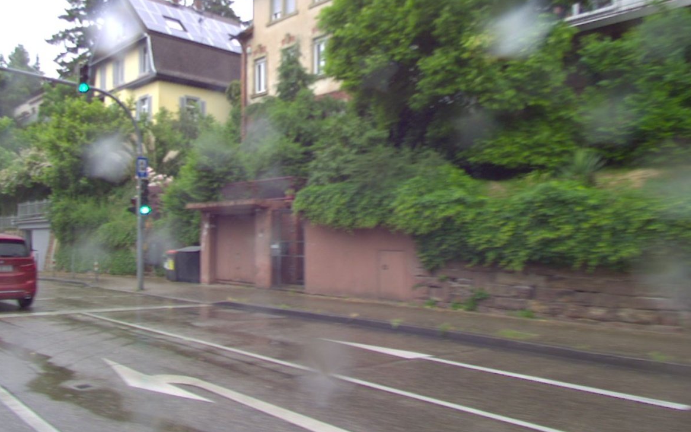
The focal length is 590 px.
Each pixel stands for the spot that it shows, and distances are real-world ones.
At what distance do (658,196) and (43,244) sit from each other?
28.2 m

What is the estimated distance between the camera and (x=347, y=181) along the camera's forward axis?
43.2 feet

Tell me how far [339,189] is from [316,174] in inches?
57.9

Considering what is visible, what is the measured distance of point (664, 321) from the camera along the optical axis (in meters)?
9.61

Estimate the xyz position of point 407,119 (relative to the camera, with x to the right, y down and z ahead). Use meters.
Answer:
(1.95, -3.01, 19.69)

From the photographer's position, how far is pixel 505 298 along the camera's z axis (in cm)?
1140

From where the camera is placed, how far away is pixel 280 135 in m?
20.0

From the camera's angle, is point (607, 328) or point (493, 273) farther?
point (493, 273)

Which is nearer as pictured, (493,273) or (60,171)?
(493,273)

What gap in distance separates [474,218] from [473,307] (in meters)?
1.69

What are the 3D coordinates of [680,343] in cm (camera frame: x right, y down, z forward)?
(485, 183, 939)

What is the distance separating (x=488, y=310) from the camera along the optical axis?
37.9ft

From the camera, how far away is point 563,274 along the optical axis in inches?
421

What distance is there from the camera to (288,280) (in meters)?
16.5

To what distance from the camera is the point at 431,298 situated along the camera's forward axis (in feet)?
40.8

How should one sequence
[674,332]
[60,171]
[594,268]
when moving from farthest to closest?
1. [60,171]
2. [594,268]
3. [674,332]

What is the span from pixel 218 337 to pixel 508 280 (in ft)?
32.4

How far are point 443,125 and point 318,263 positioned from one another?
4.64 meters

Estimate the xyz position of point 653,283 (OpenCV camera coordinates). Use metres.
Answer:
(4.64, 1.01, 9.75)

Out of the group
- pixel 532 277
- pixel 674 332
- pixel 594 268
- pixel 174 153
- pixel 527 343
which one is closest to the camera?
pixel 527 343

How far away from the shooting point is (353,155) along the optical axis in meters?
14.9

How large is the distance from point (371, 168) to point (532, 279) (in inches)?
170

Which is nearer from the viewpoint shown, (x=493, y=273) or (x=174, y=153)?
(x=493, y=273)
